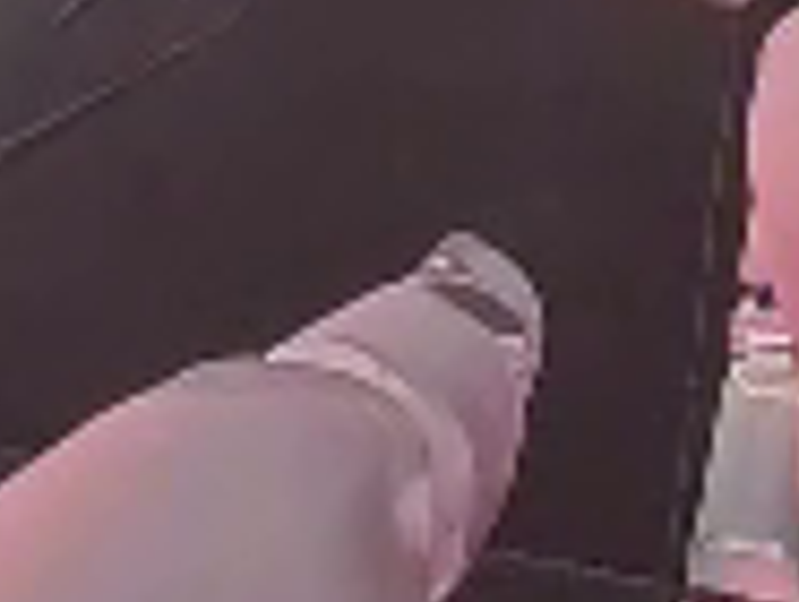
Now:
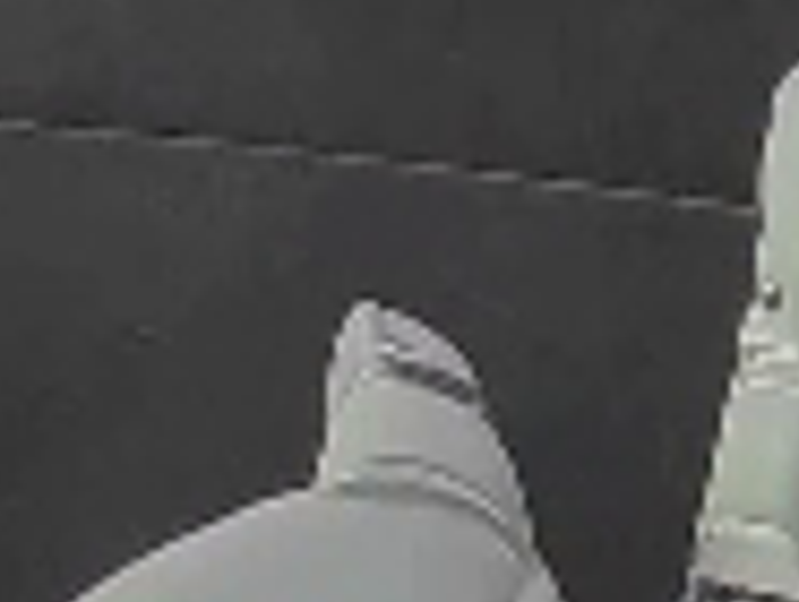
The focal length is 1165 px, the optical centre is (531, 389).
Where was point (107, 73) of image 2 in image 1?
out of view
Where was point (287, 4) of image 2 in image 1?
[143, 337]
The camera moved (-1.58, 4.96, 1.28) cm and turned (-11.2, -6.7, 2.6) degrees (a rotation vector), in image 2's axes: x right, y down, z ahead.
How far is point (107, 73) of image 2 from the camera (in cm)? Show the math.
In image 1: out of view, so can't triangulate
Depth by eye ≈ 97.5 cm
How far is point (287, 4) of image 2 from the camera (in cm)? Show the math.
In image 1: (143, 337)
Lens distortion: too large to triangulate
Depth by eye ≈ 95.3 cm
